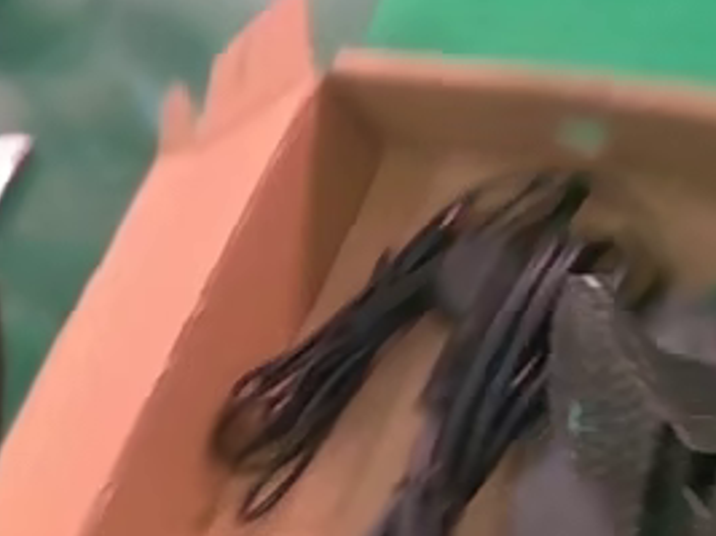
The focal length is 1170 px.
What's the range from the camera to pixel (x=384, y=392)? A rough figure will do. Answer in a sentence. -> The depth is 15 inches.
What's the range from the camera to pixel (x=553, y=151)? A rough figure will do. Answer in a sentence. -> The depth is 15 inches.
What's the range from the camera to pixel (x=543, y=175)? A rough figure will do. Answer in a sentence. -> The depth is 15 inches.
